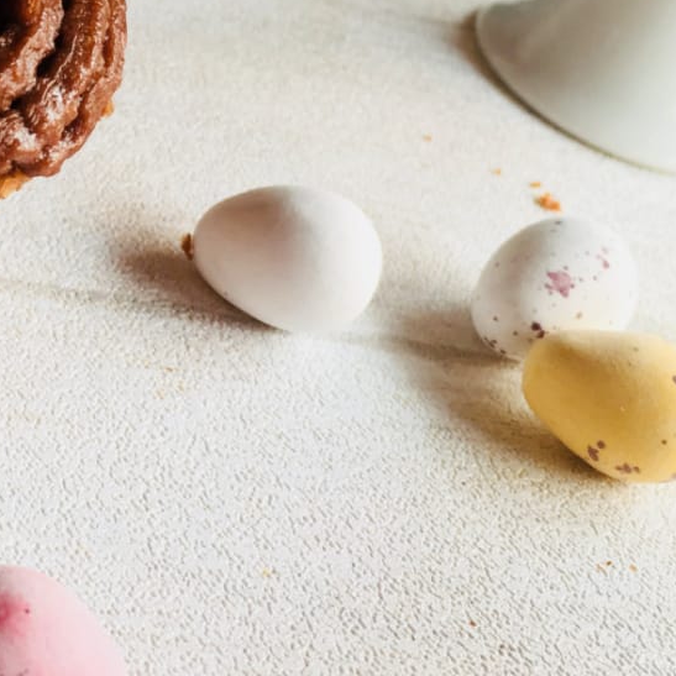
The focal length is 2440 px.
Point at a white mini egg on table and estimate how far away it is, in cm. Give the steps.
Position in the image: (289, 257)
Endpoints: (193, 235), (378, 277)
Apparent span = sqrt((378 - 193)^2 + (277 - 235)^2) = 190 px
Real span: about 2.1 cm
Distance from the camera = focal length * real span / apparent span = 2440 * 2.1 / 190 = 27.0 cm
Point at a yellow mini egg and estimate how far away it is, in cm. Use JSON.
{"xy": [624, 403], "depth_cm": 26.2}
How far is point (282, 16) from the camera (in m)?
0.344
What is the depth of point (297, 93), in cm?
32.5
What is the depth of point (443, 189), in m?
0.314
